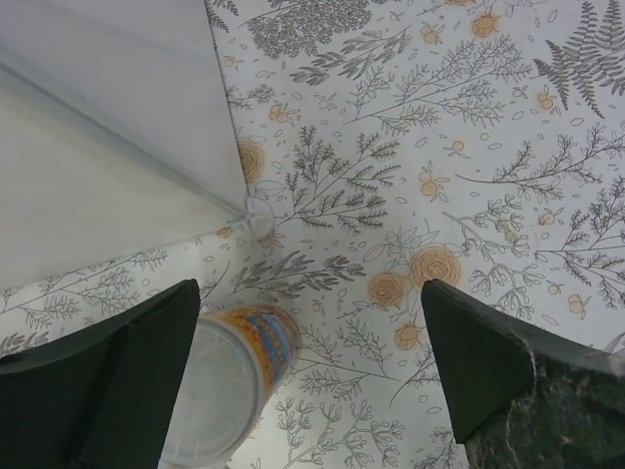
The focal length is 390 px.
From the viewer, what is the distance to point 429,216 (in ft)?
1.028

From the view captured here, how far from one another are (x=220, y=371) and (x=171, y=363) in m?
0.057

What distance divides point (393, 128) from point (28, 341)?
36.3cm

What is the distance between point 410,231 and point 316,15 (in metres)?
0.209

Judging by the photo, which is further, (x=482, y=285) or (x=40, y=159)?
(x=482, y=285)

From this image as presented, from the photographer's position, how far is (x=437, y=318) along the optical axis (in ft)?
0.440

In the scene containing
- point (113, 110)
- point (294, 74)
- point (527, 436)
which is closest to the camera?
point (527, 436)

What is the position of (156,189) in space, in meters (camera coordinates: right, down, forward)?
(-0.079, -0.023, 0.199)

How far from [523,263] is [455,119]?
12.7 centimetres

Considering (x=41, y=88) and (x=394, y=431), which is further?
(x=394, y=431)

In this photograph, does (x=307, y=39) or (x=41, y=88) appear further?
(x=307, y=39)

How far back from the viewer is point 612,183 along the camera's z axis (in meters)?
0.302

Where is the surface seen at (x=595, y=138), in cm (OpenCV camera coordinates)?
(22.4, -7.6, 30.7)

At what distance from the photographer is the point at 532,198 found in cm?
30.7

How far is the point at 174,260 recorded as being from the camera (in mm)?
332

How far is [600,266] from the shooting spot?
295 mm

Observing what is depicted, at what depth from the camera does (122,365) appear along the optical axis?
90 millimetres

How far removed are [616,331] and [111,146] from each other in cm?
34.9

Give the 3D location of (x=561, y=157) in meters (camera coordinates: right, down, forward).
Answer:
(0.197, -0.061, 0.308)

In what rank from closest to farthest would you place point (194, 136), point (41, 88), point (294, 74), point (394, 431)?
point (41, 88) < point (194, 136) < point (394, 431) < point (294, 74)

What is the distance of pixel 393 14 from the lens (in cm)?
34.0

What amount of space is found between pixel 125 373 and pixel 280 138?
0.885 feet

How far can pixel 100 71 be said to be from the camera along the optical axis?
135 millimetres
